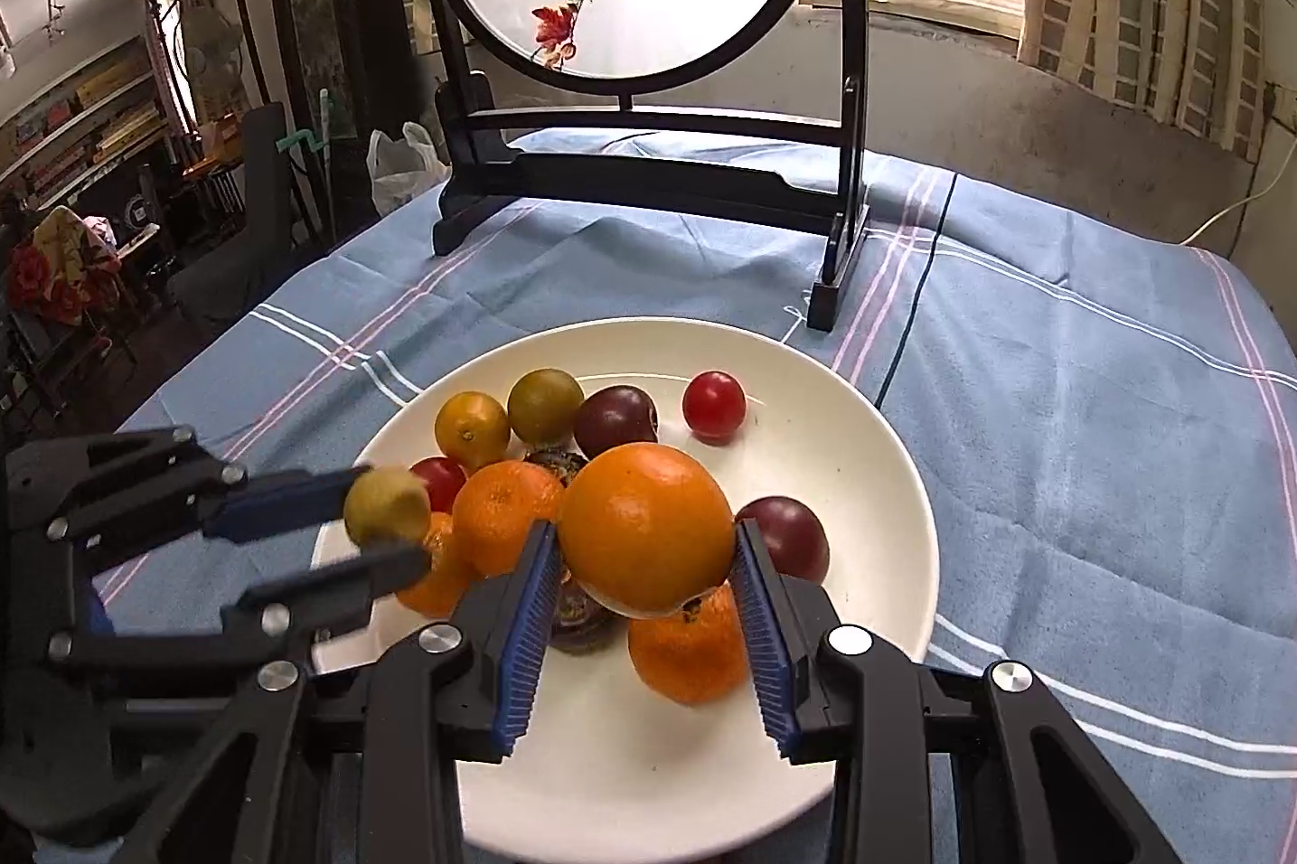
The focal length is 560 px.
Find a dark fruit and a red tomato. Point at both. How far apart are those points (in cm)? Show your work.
Dark fruit: pixel (791, 530), depth ≈ 18.2 cm
Red tomato: pixel (716, 404), depth ≈ 25.0 cm
Offset across the image ≈ 4.6 cm
Depth offset = 25.0 - 18.2 = 6.8 cm
Straight-line distance = √(offset across the image² + depth offset²) = √(4.6² + 6.8²) = 8.2 cm
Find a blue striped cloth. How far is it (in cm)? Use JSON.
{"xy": [1103, 412], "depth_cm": 25.1}
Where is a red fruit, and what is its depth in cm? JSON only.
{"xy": [440, 474], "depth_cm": 23.8}
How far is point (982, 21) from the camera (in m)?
0.648
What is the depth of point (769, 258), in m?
0.397
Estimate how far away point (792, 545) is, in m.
0.179
